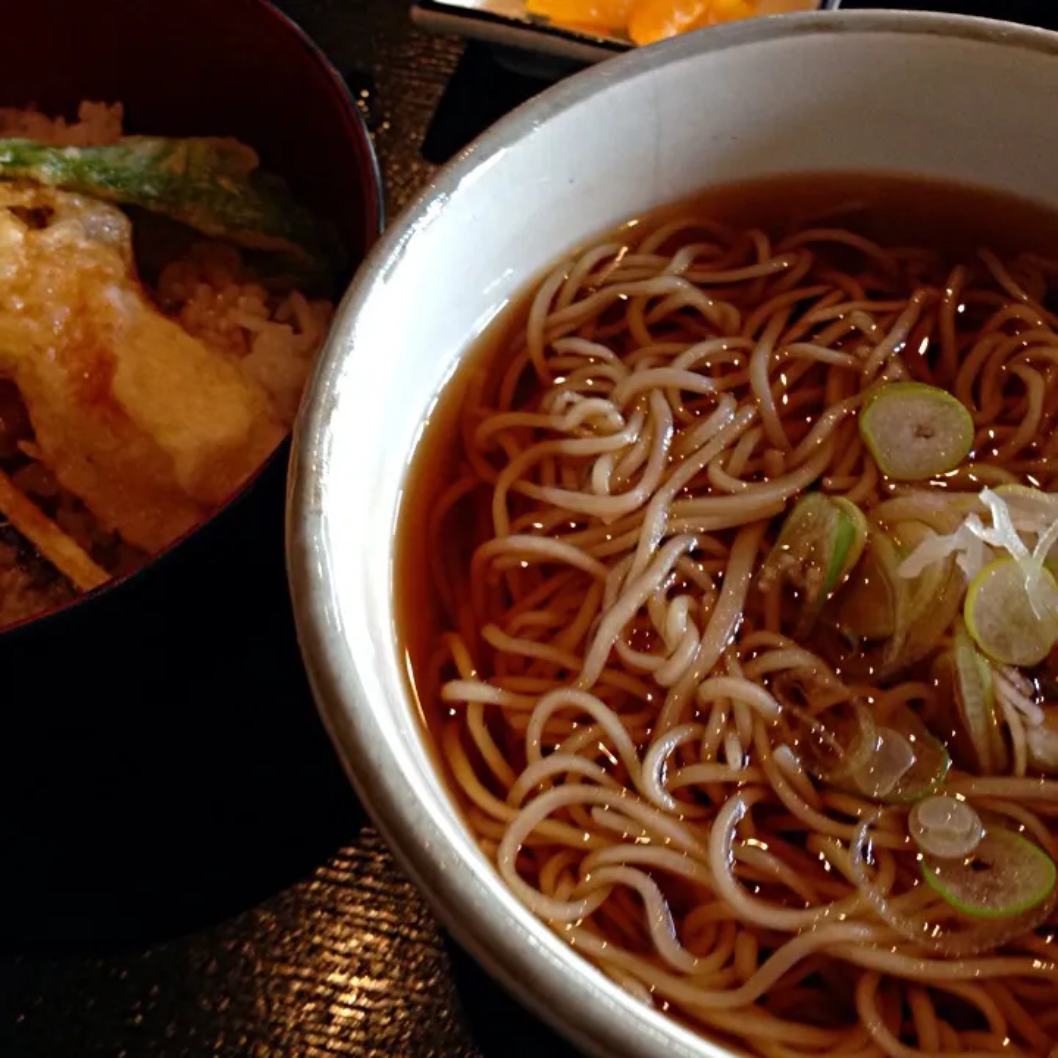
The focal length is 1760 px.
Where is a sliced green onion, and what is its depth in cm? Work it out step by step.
Location: (977, 704)
Edges: (958, 622), (994, 773)
Size in the image = √((994 − 958)² + (773 − 622)²) = 155 px
Real size ≈ 2.3 cm
Distance from the camera = focal length × real size / size in the image = 1760 × 2.3 / 155 = 26.1 cm
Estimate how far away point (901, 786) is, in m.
0.26
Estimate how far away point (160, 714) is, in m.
0.30
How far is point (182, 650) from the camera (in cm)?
29.3
